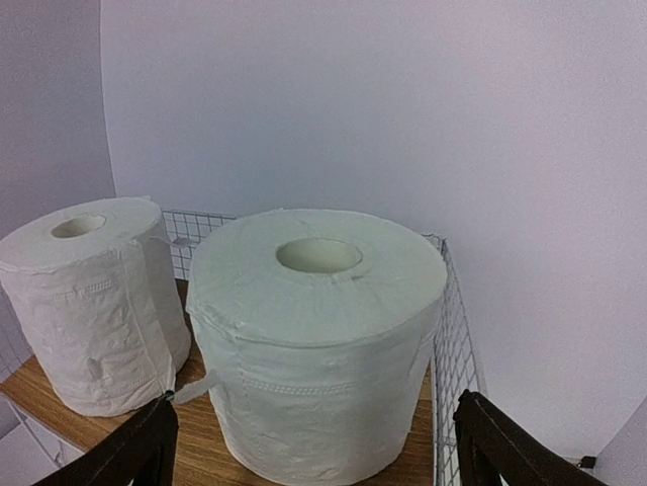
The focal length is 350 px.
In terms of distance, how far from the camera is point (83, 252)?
0.470ft

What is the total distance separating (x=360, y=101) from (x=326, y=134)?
0.220 ft

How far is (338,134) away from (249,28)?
0.213m

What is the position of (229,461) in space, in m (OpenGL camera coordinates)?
(-0.046, -0.115, -0.156)

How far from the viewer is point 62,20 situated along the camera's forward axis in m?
0.481

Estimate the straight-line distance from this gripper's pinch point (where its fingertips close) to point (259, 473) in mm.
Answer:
86

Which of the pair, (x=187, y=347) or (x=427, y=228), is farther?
(x=427, y=228)

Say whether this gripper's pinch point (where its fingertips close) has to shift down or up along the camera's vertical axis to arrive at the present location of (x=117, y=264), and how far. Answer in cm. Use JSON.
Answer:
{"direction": "up", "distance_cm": 4.2}

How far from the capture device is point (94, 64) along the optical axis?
59.5 centimetres

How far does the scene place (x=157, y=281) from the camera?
17.9cm

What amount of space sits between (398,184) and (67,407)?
0.428 metres

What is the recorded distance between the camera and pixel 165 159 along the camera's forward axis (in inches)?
24.37

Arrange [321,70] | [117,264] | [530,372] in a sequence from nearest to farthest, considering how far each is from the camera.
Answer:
[117,264]
[321,70]
[530,372]

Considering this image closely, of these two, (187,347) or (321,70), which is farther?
(321,70)

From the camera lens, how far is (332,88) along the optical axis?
1.410 feet

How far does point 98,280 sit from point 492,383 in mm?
571

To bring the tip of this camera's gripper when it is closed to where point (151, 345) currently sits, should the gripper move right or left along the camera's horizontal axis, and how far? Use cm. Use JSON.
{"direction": "left", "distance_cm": 9.3}

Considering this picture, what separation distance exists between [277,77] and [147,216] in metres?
0.349

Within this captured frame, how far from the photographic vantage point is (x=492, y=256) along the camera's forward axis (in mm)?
422

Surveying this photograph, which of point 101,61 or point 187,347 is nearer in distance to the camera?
point 187,347

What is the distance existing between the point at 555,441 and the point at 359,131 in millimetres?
658

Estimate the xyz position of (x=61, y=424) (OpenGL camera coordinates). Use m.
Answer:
(-0.161, -0.114, -0.157)

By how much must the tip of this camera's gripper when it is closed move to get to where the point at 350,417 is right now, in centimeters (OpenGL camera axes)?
(1.3, -1.1, -2.2)

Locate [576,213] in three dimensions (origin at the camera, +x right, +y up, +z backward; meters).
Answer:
(0.325, 0.038, -0.350)

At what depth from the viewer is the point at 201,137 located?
1.829 ft

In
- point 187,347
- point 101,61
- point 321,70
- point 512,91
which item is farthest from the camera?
point 101,61

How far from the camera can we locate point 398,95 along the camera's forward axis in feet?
1.304
